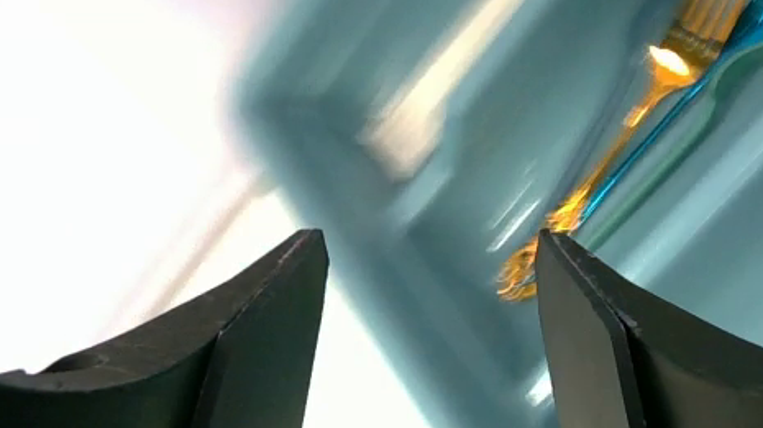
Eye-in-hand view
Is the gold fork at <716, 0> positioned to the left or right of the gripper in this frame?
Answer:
Right.
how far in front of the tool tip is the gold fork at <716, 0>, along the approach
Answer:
182 mm.
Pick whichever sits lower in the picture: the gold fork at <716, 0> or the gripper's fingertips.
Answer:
The gripper's fingertips.
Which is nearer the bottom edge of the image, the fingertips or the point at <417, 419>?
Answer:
The point at <417, 419>.
